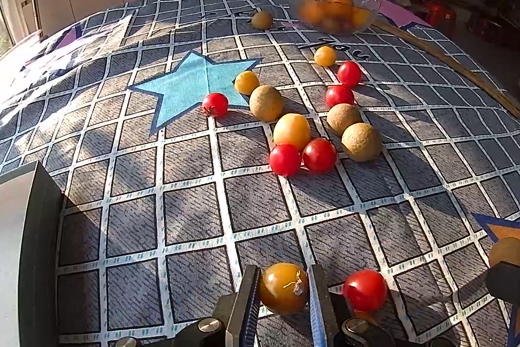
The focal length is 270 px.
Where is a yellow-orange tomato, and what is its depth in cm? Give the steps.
Pixel: (284, 291)
Endpoints: (283, 262), (283, 315)
Apparent span = 315 - 262 = 53 px
Actual span: about 2.3 cm
Depth = focal length * actual span / apparent span = 270 * 2.3 / 53 = 11.7 cm
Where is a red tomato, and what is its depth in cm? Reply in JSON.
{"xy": [366, 291], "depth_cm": 12.0}
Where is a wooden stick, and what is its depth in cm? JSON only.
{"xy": [451, 63], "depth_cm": 29.5}
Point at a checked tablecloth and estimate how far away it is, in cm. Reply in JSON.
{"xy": [193, 187], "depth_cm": 16.4}
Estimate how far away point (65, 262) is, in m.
0.127
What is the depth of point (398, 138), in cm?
19.9
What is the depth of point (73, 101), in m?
0.213
